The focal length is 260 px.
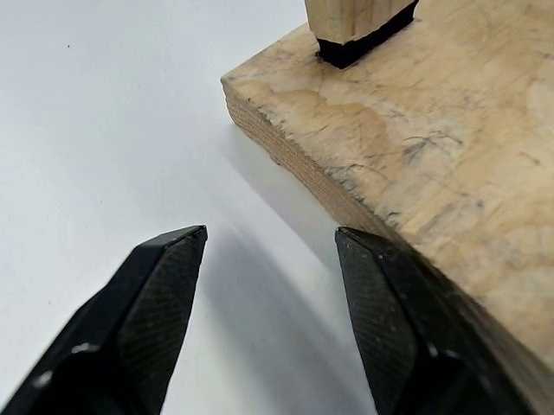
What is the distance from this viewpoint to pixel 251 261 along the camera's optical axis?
113 millimetres

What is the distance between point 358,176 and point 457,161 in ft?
0.101

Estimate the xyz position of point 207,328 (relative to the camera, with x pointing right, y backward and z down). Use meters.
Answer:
(-0.027, -0.103, 0.042)

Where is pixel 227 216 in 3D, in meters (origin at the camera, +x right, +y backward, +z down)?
(-0.024, -0.123, -0.002)

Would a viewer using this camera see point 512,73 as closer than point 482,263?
No

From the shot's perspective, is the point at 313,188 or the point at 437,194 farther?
the point at 313,188

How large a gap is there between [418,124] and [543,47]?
0.217ft

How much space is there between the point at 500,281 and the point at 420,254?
1.9 centimetres

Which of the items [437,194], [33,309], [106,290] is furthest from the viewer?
[33,309]

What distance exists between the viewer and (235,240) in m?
0.118

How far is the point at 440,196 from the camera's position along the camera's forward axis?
80 millimetres

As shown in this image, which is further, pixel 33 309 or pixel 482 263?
pixel 33 309

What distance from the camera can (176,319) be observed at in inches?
2.89

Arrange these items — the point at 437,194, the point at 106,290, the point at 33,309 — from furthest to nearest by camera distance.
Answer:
the point at 33,309 → the point at 437,194 → the point at 106,290

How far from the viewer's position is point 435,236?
75mm

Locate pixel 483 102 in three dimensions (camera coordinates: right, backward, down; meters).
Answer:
(0.073, -0.093, -0.042)

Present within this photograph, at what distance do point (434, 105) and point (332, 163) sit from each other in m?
0.044

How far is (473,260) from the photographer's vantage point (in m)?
0.070

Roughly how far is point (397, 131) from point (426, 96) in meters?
0.020

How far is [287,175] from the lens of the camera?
12.9 centimetres

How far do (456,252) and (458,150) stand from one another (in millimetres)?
36

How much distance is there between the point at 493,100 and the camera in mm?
92

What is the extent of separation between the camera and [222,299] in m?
0.107
